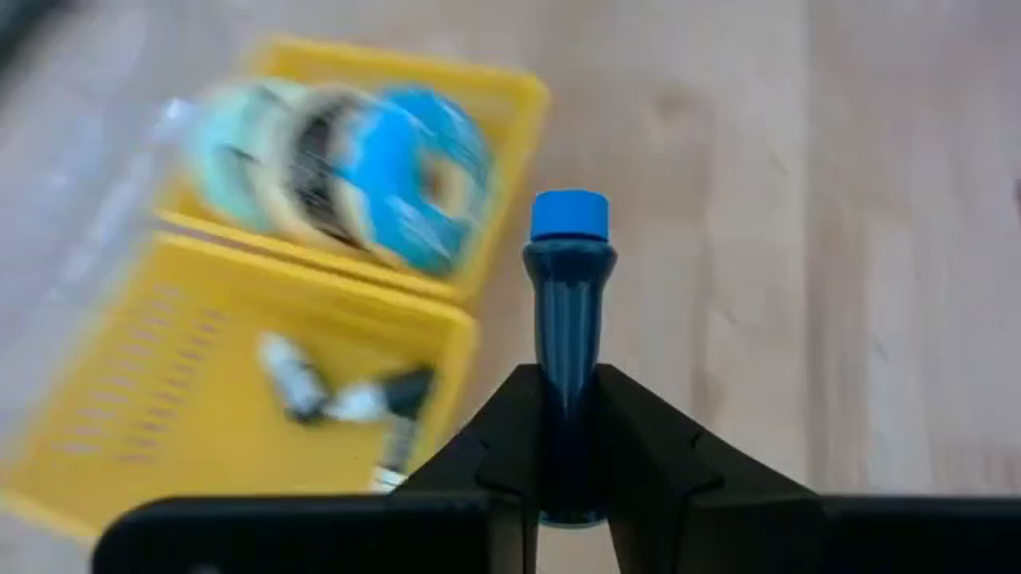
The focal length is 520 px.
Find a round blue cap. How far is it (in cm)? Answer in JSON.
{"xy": [568, 209], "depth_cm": 10.3}
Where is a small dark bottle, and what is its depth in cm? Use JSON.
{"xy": [568, 252], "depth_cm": 10.0}
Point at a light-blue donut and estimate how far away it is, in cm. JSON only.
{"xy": [417, 133], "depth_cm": 20.9}
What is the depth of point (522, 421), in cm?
7.8
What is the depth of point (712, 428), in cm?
21.5
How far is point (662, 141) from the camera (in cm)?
28.1
